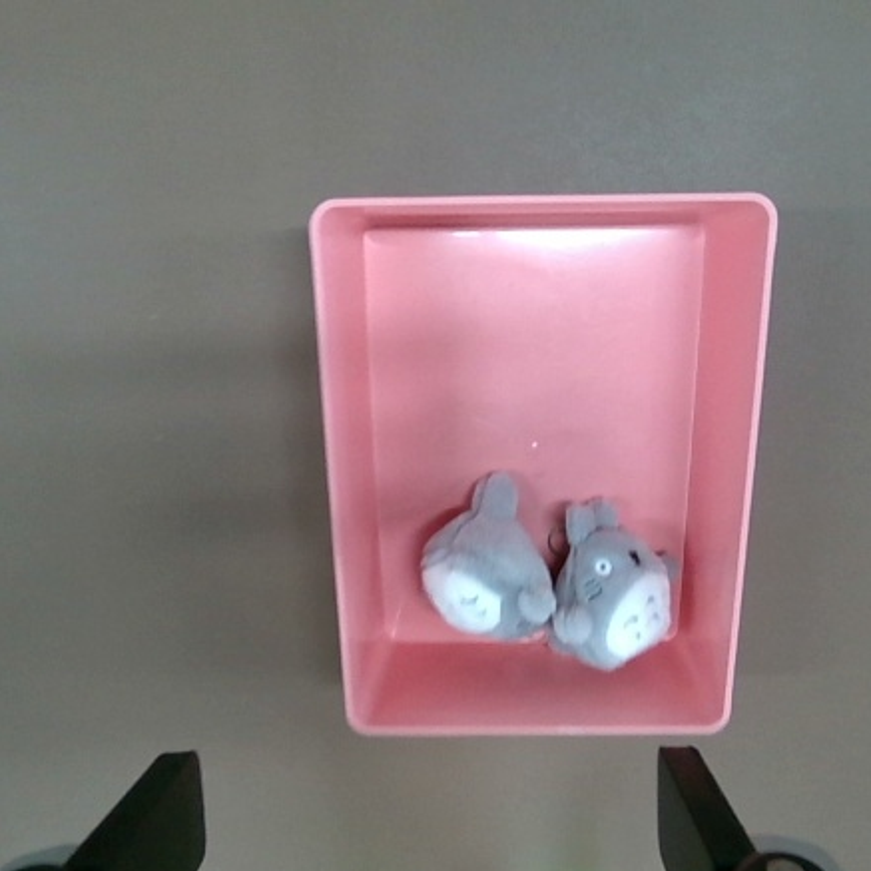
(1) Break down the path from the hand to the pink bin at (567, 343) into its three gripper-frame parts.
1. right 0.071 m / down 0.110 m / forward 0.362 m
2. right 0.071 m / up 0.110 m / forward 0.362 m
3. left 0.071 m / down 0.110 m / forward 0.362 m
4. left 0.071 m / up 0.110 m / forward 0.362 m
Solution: 2
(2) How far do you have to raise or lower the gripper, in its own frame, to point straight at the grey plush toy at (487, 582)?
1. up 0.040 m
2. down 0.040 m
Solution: 2
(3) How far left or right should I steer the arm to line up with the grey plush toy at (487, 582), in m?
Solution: right 0.018 m
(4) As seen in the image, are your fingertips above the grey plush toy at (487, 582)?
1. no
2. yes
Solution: 1
